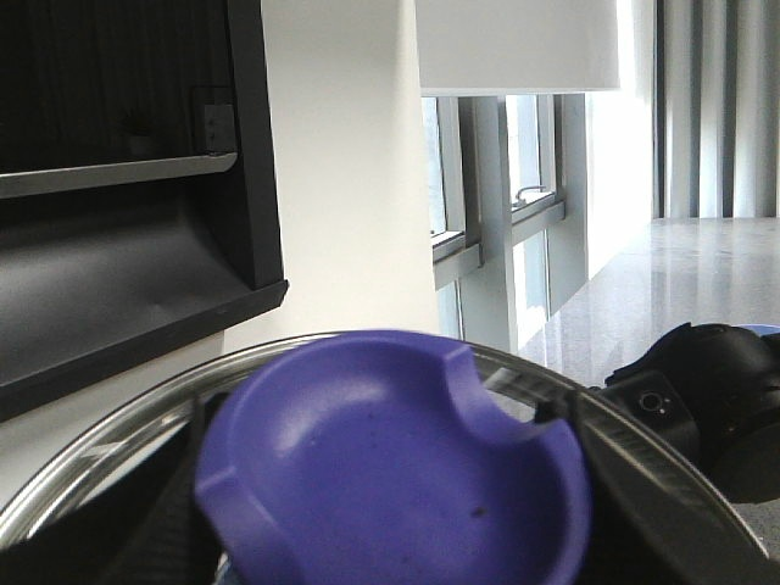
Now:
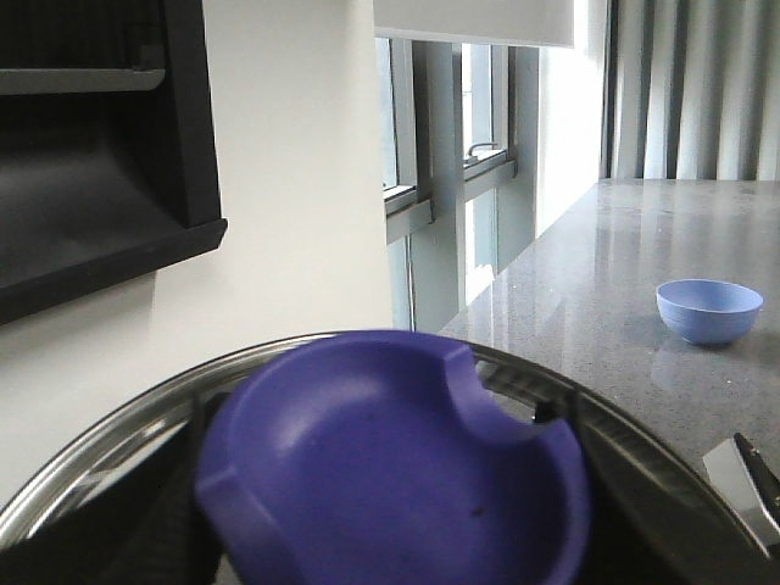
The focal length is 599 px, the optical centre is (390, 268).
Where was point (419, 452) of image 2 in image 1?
moved
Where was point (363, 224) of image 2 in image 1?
[413, 276]
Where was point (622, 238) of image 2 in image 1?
[678, 280]
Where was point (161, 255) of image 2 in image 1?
[231, 315]
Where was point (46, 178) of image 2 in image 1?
[136, 251]
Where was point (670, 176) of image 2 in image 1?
[727, 214]
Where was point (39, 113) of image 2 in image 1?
[130, 195]
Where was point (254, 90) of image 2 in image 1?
[311, 160]
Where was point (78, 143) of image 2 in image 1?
[162, 218]
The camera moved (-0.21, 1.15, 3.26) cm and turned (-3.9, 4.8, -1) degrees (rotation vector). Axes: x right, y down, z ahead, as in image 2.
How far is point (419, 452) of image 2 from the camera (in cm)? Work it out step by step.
In image 1: it moved, so can't triangulate
Depth ≈ 10.3 cm
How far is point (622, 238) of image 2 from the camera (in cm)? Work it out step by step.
In image 1: (678, 280)
Lens distortion: small
Without the rotation = (678, 280) rotated by (3.9, -4.8, 1) degrees = (619, 244)
Parallax in y = 244 - 238 = 6 px, too small to triangulate
Depth ≈ 158.6 cm
